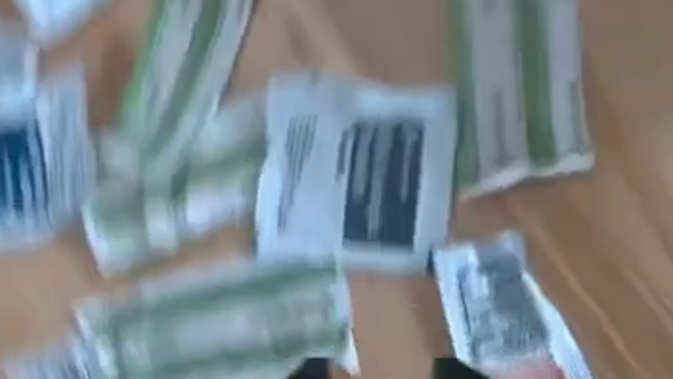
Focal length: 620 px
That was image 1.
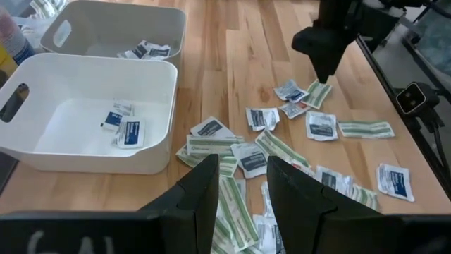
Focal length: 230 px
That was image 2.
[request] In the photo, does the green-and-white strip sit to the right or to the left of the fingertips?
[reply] right
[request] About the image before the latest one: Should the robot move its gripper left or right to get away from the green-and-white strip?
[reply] left
